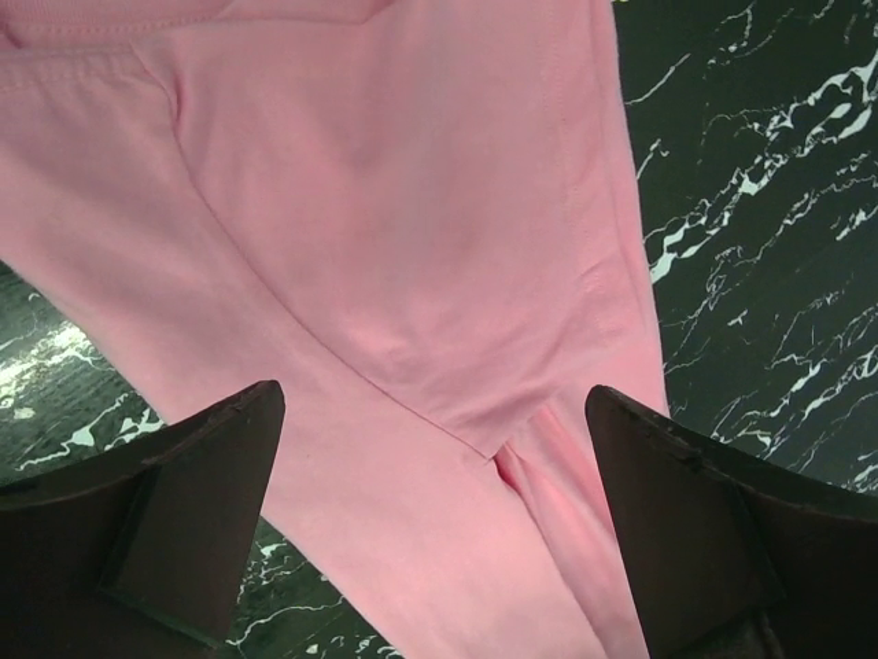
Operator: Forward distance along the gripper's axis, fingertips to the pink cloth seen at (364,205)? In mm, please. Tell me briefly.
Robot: 93 mm or so.
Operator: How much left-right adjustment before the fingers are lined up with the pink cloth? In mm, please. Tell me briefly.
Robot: Roughly 29 mm to the left for the pink cloth.
